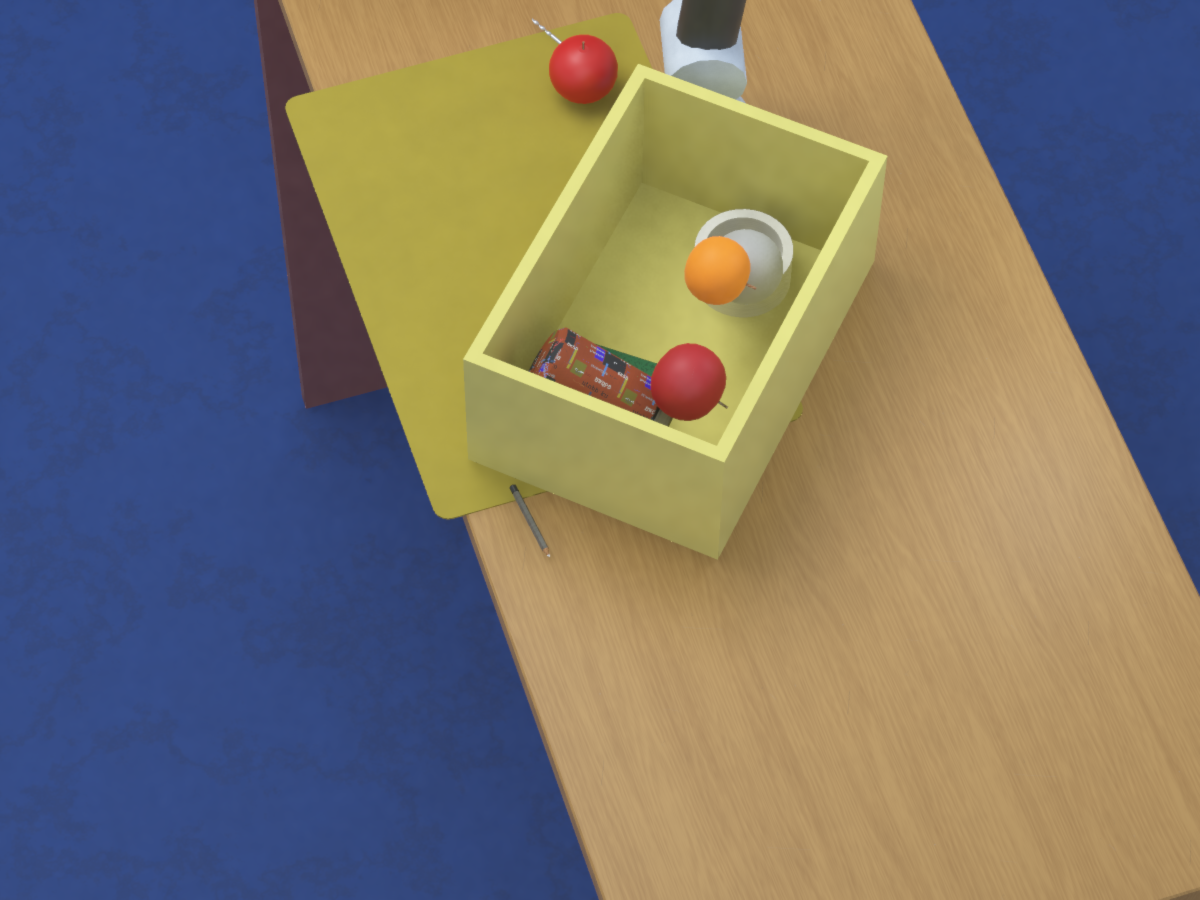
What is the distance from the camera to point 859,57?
11.647 ft

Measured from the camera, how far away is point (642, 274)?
3.395 m

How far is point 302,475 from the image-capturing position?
4.344m

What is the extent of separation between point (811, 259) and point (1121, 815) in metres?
0.659

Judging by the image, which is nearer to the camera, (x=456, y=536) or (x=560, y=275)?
(x=560, y=275)

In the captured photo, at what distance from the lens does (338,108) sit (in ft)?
11.508

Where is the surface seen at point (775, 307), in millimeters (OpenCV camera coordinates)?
(172, -139, 3374)

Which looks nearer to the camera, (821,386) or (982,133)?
(821,386)

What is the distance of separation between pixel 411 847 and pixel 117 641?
46.0cm

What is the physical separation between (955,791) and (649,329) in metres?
0.568

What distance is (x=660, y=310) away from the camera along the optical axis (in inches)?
132.75

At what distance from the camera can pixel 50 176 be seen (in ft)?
15.075

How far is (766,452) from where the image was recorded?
325.2 cm

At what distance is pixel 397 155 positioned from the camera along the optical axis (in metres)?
3.476

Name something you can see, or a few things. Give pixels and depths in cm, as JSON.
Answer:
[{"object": "pencil", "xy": [529, 519], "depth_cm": 323.8}]

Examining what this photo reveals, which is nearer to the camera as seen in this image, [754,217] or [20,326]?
[754,217]

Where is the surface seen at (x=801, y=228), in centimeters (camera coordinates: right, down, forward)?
(19.8, -21.8, 339.7)

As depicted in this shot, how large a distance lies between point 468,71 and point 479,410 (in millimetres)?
486
